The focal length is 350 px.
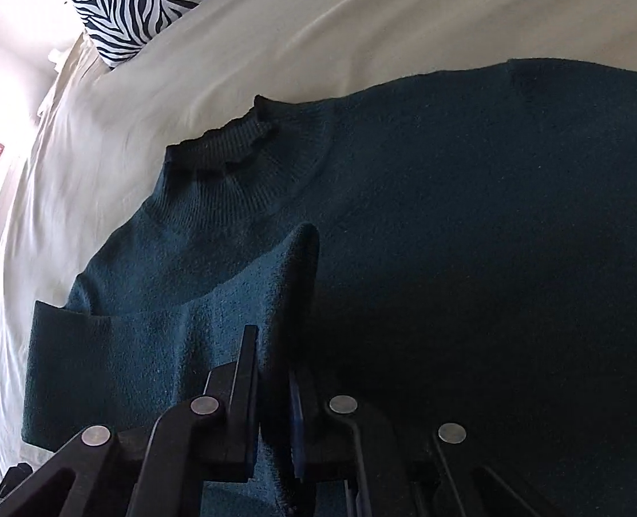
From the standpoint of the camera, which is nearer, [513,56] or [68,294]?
[513,56]

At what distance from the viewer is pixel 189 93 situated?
0.366 m

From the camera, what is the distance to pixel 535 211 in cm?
16.7

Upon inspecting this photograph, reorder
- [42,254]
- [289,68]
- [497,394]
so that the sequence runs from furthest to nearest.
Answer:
[42,254], [289,68], [497,394]

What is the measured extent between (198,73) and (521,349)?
43.4cm

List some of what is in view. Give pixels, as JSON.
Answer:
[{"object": "sweater", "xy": [282, 277]}]

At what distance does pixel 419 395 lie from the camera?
16.9cm

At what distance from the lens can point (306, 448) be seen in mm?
69

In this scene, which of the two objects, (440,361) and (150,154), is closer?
(440,361)

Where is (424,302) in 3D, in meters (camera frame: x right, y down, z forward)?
(0.058, 0.024, 0.183)

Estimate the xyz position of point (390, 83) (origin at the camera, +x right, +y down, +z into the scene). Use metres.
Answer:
(0.056, -0.127, 0.232)

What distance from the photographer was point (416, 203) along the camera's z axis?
7.92 inches

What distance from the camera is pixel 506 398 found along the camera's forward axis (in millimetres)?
148

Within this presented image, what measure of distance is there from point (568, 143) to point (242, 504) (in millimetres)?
306

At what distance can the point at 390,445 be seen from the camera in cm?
6.6

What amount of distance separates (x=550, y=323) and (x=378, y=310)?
0.097 m

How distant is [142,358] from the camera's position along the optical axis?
0.718 ft

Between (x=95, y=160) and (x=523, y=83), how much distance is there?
1.797ft
